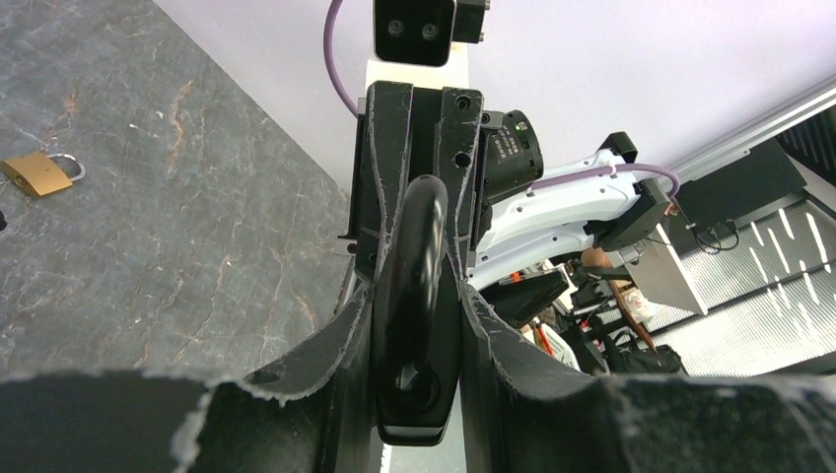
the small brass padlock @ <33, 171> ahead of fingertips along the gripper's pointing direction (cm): 19
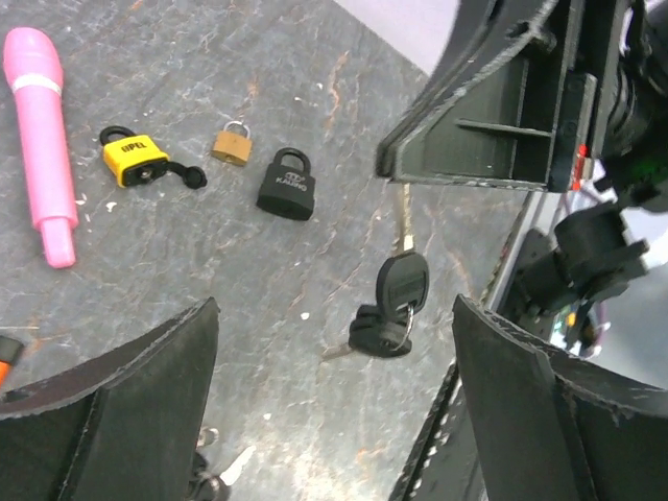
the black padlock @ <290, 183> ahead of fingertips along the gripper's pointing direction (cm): 27
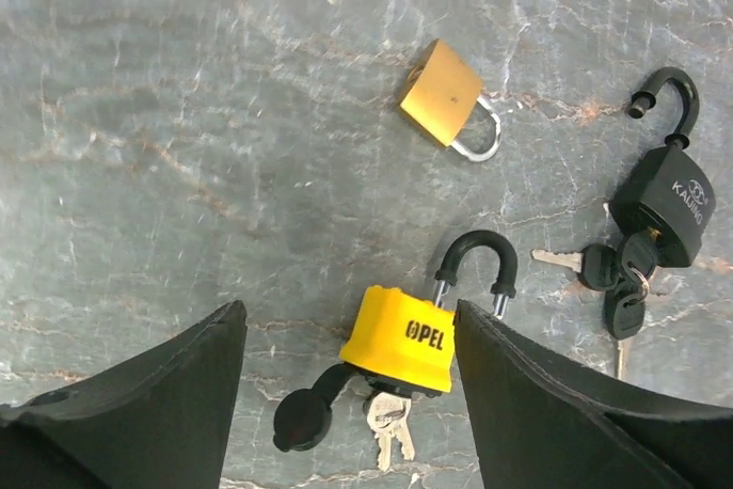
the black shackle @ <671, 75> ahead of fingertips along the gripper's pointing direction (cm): 18
